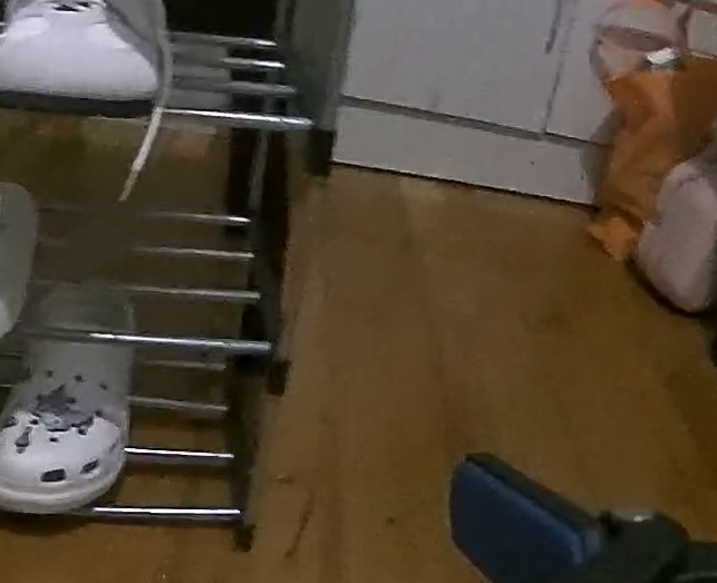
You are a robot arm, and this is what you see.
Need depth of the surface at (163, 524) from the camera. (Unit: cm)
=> About 68 cm from the camera.
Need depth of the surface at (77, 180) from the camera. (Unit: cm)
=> About 123 cm from the camera.
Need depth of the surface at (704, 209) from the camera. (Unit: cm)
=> About 118 cm from the camera.
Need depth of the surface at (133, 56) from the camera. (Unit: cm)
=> About 45 cm from the camera.
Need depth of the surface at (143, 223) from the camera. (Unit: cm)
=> About 115 cm from the camera.
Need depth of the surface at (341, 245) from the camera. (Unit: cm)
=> About 123 cm from the camera.
